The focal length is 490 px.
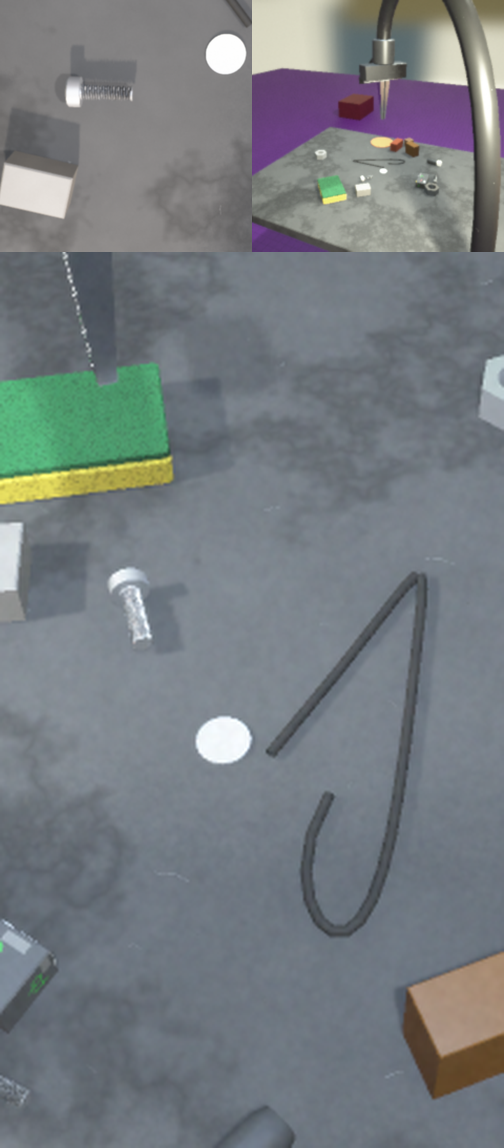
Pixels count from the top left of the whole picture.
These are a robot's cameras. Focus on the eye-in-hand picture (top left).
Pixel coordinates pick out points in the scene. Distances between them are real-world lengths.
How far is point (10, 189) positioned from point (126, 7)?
135 millimetres

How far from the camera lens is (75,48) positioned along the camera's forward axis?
1.022ft

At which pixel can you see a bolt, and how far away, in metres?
[93, 92], 0.305 metres

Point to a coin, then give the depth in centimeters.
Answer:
[225, 54], 30.4 centimeters

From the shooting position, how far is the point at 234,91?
1.024ft

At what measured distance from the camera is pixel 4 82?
32.1 centimetres

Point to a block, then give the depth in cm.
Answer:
[37, 184], 31.1 cm

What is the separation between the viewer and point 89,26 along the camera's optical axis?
30.7 centimetres

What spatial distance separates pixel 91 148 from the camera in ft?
1.079

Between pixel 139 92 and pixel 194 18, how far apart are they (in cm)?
5.8

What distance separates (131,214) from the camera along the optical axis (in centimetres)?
34.0

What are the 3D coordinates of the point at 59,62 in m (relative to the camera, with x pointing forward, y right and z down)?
(0.315, -0.042, -0.040)

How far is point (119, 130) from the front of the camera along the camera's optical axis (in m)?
0.324

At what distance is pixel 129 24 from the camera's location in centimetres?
30.5

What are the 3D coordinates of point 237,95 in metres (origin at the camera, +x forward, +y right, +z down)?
(0.313, 0.072, -0.020)
